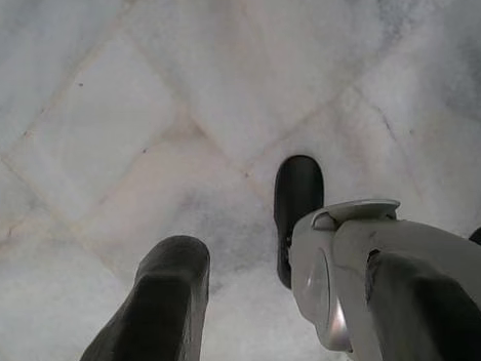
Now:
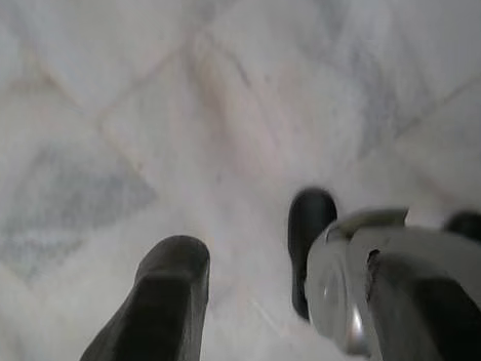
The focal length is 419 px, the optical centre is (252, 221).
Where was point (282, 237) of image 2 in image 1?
hidden
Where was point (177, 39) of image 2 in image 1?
[327, 93]
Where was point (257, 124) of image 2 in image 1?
[400, 175]
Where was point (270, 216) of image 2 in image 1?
hidden
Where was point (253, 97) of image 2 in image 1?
[397, 149]
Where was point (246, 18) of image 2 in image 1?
[395, 74]
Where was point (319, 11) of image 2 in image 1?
[466, 68]
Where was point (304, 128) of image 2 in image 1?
[445, 180]
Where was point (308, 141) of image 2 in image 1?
[448, 191]
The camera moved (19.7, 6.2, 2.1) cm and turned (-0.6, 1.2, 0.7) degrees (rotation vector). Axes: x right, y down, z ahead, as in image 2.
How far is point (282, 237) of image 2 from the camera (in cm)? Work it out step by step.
Match in image 1: hidden, so can't triangulate
Depth by eye ≈ 62.5 cm
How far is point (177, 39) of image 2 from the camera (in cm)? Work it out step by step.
Match in image 1: (327, 93)
Lens distortion: small
Without the rotation = (327, 93) rotated by (0.6, -1.2, -0.7) degrees = (317, 88)
Parallax in x = 317 - 177 = 140 px
Pixels from centre = 317 - 252 = 65 px
Depth = (focal length * move right - pixels from centre * move ahead) / parallax = (419 * 19.7 - 65 * 2.1) / 140 = (8254.3 - 136.5) / 140 = 8117.8 / 140 = 58.0 cm
